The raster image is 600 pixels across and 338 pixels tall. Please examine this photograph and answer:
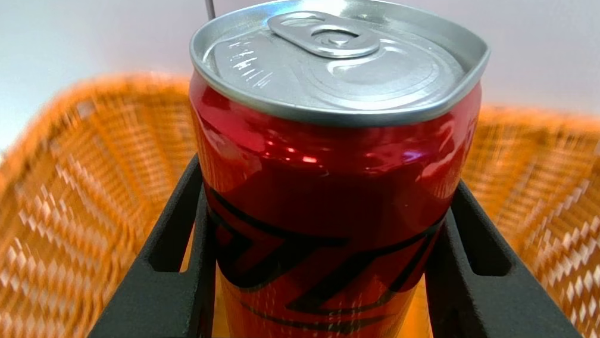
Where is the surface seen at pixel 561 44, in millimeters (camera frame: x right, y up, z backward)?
(115, 55, -175)

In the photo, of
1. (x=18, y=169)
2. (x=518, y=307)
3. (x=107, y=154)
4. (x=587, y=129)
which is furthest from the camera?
(x=107, y=154)

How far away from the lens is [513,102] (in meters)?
0.200

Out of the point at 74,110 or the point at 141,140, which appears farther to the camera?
the point at 141,140

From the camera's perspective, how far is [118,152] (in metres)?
0.217

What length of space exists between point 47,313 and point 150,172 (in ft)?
0.299

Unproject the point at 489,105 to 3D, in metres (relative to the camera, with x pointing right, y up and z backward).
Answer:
(0.095, 0.032, -0.199)

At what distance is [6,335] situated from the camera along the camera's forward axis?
0.157 m

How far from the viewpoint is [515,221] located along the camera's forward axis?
0.220m

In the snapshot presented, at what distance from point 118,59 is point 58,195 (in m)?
0.080

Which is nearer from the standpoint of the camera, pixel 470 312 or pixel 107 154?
pixel 470 312

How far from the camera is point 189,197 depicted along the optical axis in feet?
0.348

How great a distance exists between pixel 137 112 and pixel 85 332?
11.9cm

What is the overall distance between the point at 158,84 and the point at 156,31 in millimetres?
27

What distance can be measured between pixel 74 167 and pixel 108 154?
0.022m

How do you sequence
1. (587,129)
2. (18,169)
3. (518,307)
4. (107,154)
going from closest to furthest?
(518,307) → (18,169) → (587,129) → (107,154)

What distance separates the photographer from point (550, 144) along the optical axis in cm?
19.3

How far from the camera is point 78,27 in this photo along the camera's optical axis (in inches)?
7.79

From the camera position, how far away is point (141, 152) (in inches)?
8.80

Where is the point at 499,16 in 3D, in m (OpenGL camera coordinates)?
(0.085, 0.065, -0.169)

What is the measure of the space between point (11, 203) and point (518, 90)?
0.242 meters

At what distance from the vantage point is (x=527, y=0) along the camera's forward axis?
0.535 feet

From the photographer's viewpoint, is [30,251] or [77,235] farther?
[77,235]
